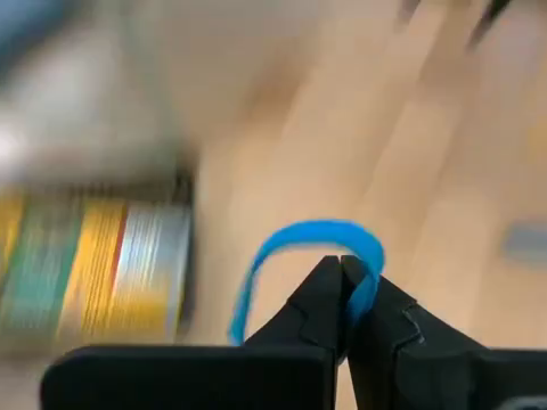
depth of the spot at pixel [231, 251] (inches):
10.5
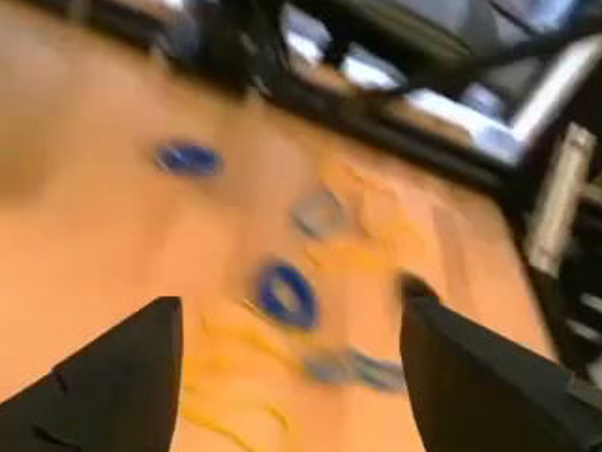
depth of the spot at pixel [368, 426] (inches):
14.7
